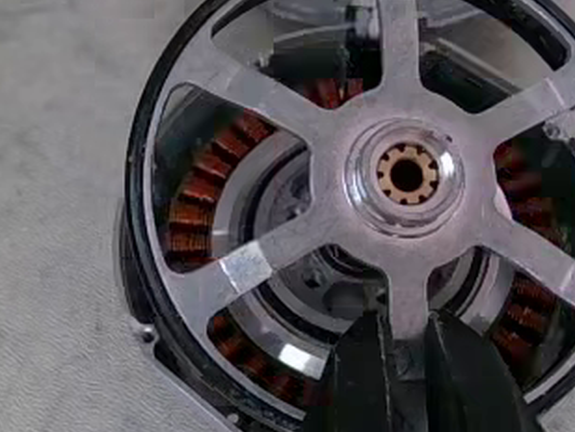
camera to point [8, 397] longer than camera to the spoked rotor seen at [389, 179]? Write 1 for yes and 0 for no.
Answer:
1
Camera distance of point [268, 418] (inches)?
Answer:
4.0in
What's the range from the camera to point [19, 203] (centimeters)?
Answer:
16.8cm
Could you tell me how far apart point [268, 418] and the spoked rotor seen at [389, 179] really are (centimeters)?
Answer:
3.7cm
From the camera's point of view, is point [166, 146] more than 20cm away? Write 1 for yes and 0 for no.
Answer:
0
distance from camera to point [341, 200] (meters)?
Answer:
0.100m
